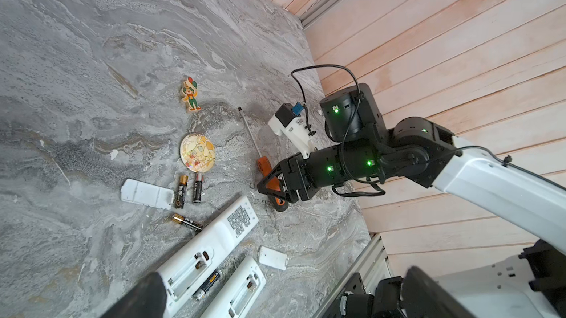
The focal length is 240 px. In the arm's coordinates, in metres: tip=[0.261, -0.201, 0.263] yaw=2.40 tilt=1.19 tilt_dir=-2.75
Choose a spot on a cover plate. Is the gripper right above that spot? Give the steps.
Cover plate: at (147, 194)
Where the gripper would land: (96, 294)
Error right in the picture ≈ 0.019 m
Error up in the picture ≈ 0.100 m
Picture right, in the arm's axes = (cos(yaw), sin(yaw)) = (cos(2.40), sin(2.40)) = (-0.737, 0.675)
Picture up, in the arm's axes = (-sin(yaw), cos(yaw)) = (-0.675, -0.737)
Move = error right × picture right + error up × picture up = 0.019 × (-0.737, 0.675) + 0.100 × (-0.675, -0.737) = (-0.082, -0.061) m
Target = tip + move = (0.261, -0.201) + (-0.082, -0.061) = (0.179, -0.262) m
Length of the move = √((-0.082)² + (-0.061)²) = 0.102 m
Lined up (within 0.02 m)? 0.102 ≥ 0.02, so no
